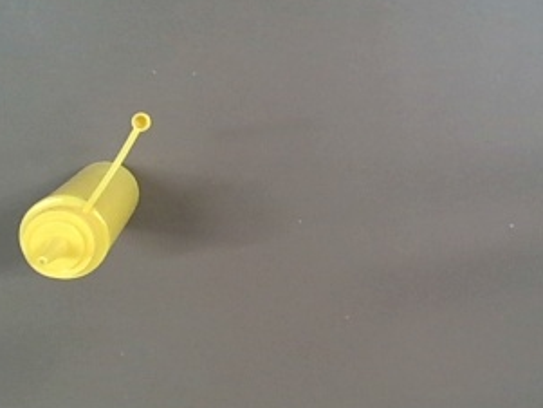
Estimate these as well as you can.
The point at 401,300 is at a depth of five hundred fifty-eight millimetres.
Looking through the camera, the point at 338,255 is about five hundred forty-seven millimetres away.
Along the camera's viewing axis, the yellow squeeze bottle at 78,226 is three hundred eighty-three millimetres out.
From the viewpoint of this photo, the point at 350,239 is five hundred forty-five millimetres away.
